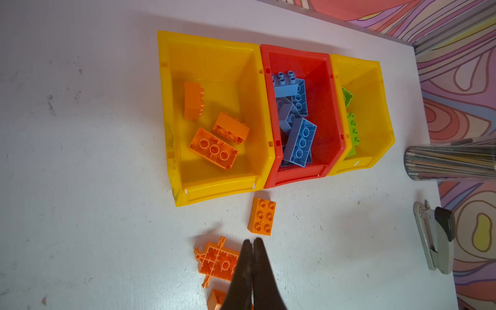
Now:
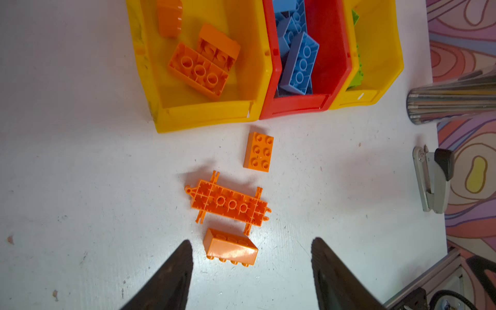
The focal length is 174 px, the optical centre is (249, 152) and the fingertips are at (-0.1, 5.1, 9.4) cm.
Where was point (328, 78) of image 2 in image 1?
[326, 150]
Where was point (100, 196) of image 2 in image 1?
[121, 259]
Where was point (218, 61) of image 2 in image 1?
[230, 137]
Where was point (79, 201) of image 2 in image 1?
[104, 264]
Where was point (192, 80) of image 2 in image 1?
[207, 158]
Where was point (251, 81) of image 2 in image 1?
[257, 158]
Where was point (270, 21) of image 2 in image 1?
[274, 119]
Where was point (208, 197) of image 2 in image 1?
[215, 262]
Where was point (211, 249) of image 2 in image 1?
out of view
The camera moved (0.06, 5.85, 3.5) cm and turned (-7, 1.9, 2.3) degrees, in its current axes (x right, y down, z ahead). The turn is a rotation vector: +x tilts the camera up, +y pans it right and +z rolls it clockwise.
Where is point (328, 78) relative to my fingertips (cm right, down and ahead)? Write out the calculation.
Same point in image 1: (326, 150)
Lens distortion: small, but non-square pixels can throw off triangulation
Depth ≈ 25.0 cm
Right of the camera ≈ 11.4 cm
Down from the camera ≈ -9.9 cm
From the fingertips = (right, down, depth) − fingertips = (11.4, -9.9, 25.0) − (-0.1, 5.1, 9.4) = (11.5, -15.0, 15.6) cm
Would closing now pinch that exact spot? no
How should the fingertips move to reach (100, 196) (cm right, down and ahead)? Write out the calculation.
Same point in image 1: (121, 259)
Lens distortion: small, but non-square pixels can throw off triangulation
Depth ≈ 18.6 cm
Right of the camera ≈ -16.0 cm
Down from the camera ≈ 4.4 cm
From the fingertips = (right, down, depth) − fingertips = (-16.0, 4.4, 18.6) − (-0.1, 5.1, 9.4) = (-15.9, -0.7, 9.2) cm
Would closing now pinch that exact spot? no
